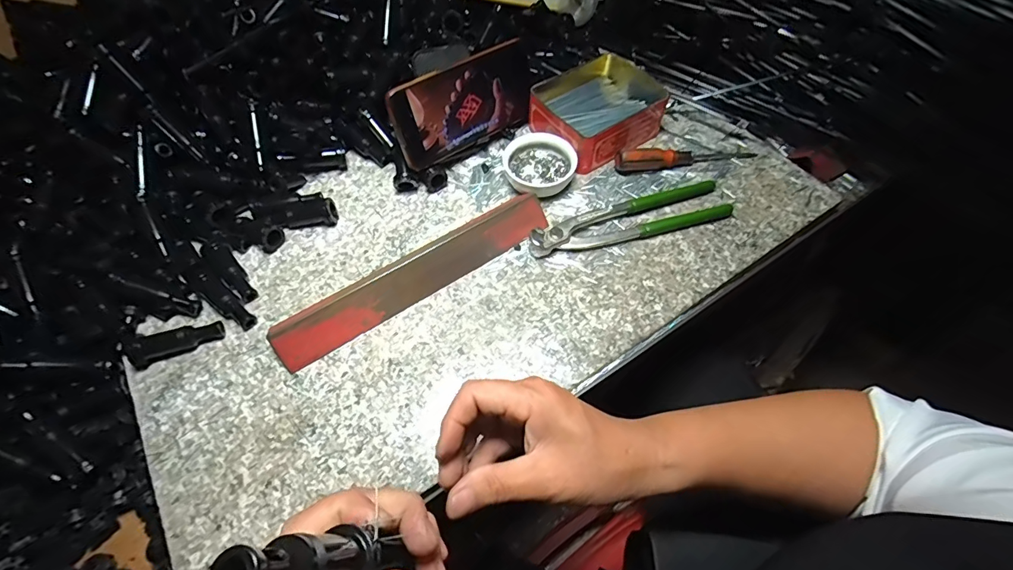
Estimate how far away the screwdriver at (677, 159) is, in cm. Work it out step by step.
Edge pixels: (616, 171), (755, 153)
True span across the view ≈ 14.4 cm
Span in the image = √((755 - 616)² + (171 - 153)²) = 140 px
Focal length ≈ 450 px
Depth = focal length × true span / span in the image = 450 × 14.4 / 140 = 46.3 cm
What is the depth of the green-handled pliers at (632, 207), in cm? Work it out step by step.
Edge pixels: (530, 235), (715, 189)
True span across the view ≈ 18.1 cm
Span in the image = √((715 - 530)² + (235 - 189)²) = 191 px
Depth = focal length × true span / span in the image = 450 × 18.1 / 191 = 42.6 cm
